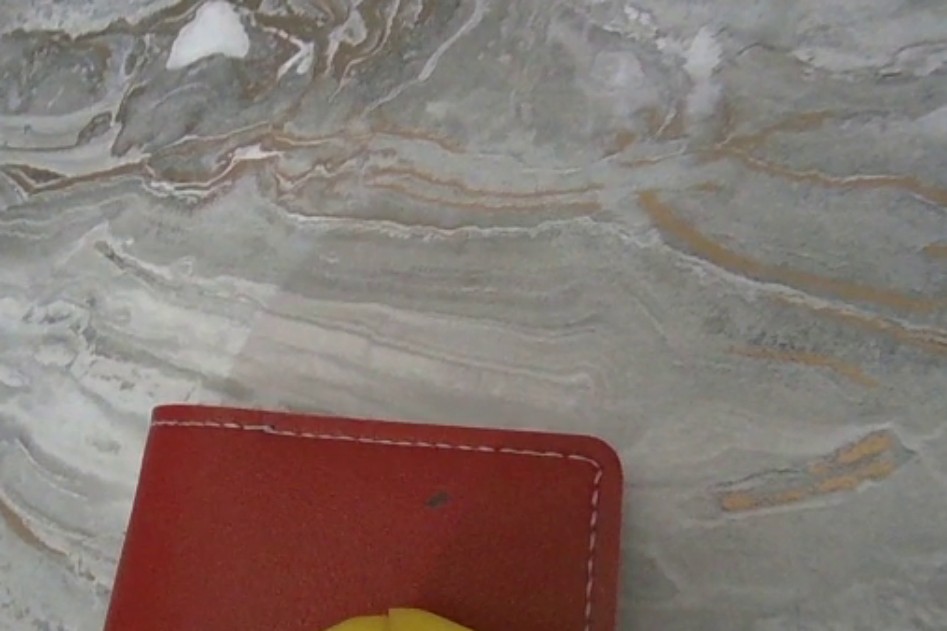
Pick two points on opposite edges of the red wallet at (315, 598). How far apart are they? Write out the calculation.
True size ≈ 6.8 cm
Opposite edges: (114, 586), (613, 616)
Apparent size = √((613 − 114)² + (616 − 586)²) = 500 px
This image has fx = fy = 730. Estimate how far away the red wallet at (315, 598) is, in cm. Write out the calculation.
Distance from the camera = focal length × true size ÷ apparent size = 730 × 6.8 ÷ 500 = 9.9 cm
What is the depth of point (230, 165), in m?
0.134
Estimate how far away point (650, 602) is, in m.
0.092
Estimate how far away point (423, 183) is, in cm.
12.0
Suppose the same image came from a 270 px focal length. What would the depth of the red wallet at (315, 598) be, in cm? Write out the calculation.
Distance from the camera = focal length × true size ÷ apparent size = 270 × 6.8 ÷ 500 = 3.7 cm
